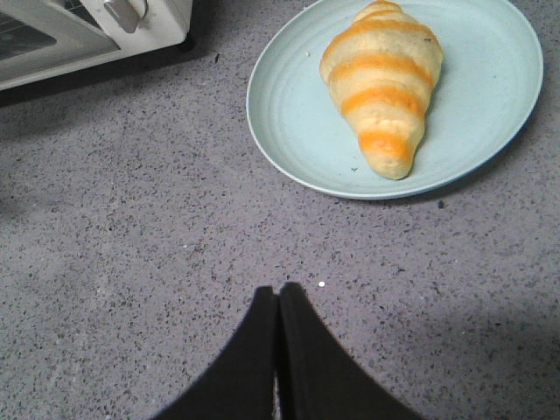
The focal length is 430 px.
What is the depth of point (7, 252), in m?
0.363
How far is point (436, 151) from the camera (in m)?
0.286
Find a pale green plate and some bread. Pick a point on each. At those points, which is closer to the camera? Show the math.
Pale green plate: pixel (297, 113), depth ≈ 33.9 cm
Bread: pixel (383, 82), depth ≈ 27.6 cm
Comparison: 27.6 < 33.9
Closer: bread
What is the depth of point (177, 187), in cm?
34.2
